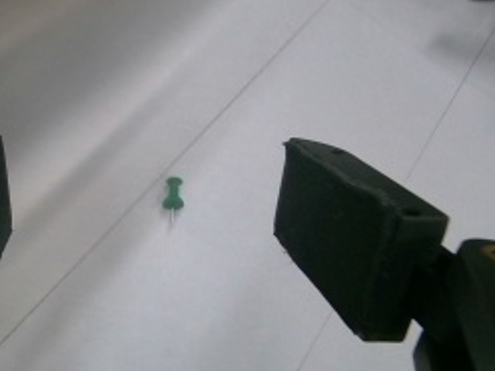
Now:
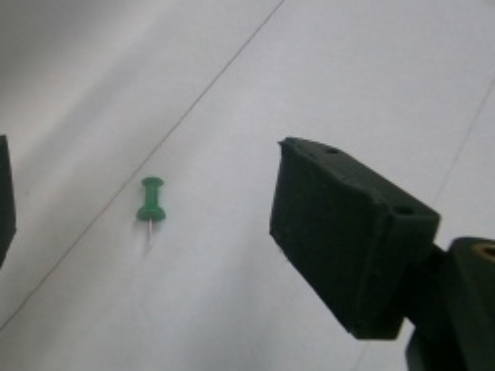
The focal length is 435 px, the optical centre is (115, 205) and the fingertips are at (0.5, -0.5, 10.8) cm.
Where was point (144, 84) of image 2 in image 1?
[168, 114]
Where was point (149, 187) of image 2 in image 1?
[172, 184]
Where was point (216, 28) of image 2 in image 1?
[222, 76]
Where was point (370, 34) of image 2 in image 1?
[342, 84]
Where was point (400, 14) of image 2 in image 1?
[365, 70]
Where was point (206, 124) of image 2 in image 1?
[215, 144]
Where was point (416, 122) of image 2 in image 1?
[377, 149]
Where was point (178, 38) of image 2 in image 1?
[193, 82]
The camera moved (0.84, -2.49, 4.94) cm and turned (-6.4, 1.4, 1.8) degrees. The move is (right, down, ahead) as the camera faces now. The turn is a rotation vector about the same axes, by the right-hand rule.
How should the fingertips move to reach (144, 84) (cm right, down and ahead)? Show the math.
In image 1: (168, 114)
Lens distortion: small
Without the rotation = (168, 114) rotated by (6.4, -1.4, -1.8) degrees = (155, 61)
Disparity in y = 61 - 84 = -23 px
Pixels from centre = 61 - 205 = -144 px
Depth = (focal length · move down - pixels from centre · move ahead) / disparity = (435 · (-2.49) - (-144) · 4.94) / (-23) = (-1083.15 - (-711.36)) / (-23) = -371.79 / (-23) = 16.2 cm
Right of the camera = (x - centre x) · depth / focal length = (144 - 115) · 16.2 / 435 = 1.1 cm
Down from the camera = (y - centre y) · depth / focal length = (84 - 205) · 16.2 / 435 = -4.5 cm
Offset = (right, down, depth) - fingertips = (1.1, -4.5, 16.2) - (0.5, -0.5, 10.8) = (0.6, -4.0, 5.4) cm
Between the fingers? no
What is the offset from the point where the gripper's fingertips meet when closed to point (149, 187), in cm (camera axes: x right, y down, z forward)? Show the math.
In image 1: (172, 184)
Lens distortion: small
Without the rotation = (172, 184) rotated by (6.4, -1.4, -1.8) degrees = (160, 133)
Disparity in y = 133 - 187 = -54 px
Pixels from centre = 133 - 205 = -72 px
Depth = (focal length · move down - pixels from centre · move ahead) / disparity = (435 · (-2.49) - (-72) · 4.94) / (-54) = (-1083.15 - (-355.68)) / (-54) = -727.47 / (-54) = 13.5 cm
Right of the camera = (x - centre x) · depth / focal length = (149 - 115) · 13.5 / 435 = 1.1 cm
Down from the camera = (y - centre y) · depth / focal length = (187 - 205) · 13.5 / 435 = -0.6 cm
Offset = (right, down, depth) - fingertips = (1.1, -0.6, 13.5) - (0.5, -0.5, 10.8) = (0.6, -0.1, 2.7) cm
Between the fingers? no
